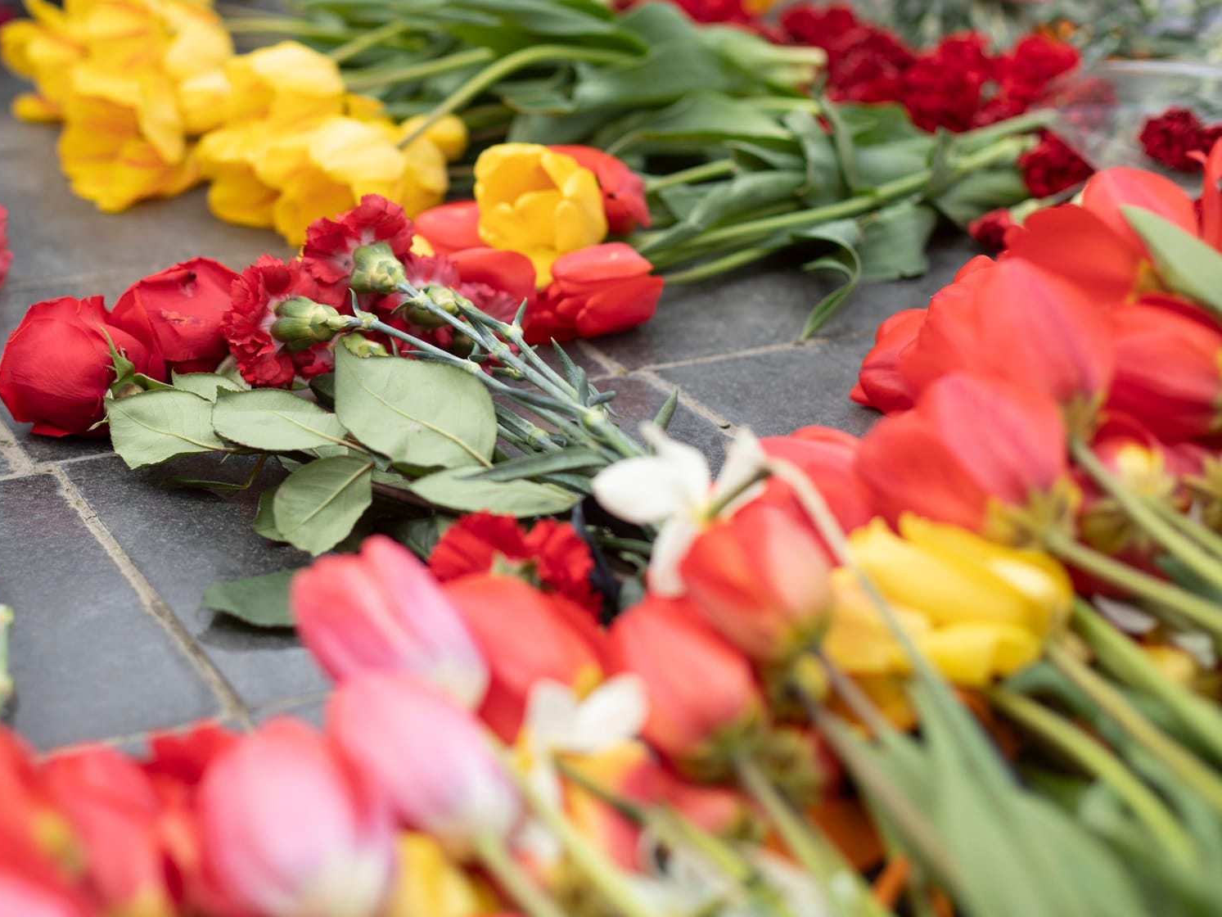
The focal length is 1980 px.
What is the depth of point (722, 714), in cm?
53.3
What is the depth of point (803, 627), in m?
0.541
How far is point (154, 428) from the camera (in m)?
0.768
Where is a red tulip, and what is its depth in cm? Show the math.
Location: (967, 452)
Endpoints: (861, 474), (1064, 431)
Size in pixels = √((1064 - 861)² + (474 - 431)²) = 208 px
Physical size ≈ 6.0 cm
Depth = focal length · physical size / size in pixels = 1980 · 6.0 / 208 = 57.1 cm
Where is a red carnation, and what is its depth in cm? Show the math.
Location: (518, 554)
Endpoints: (439, 539), (592, 570)
Size in pixels = √((592 - 439)² + (570 - 539)²) = 156 px
Physical size ≈ 5.0 cm
Depth = focal length · physical size / size in pixels = 1980 · 5.0 / 156 = 63.5 cm
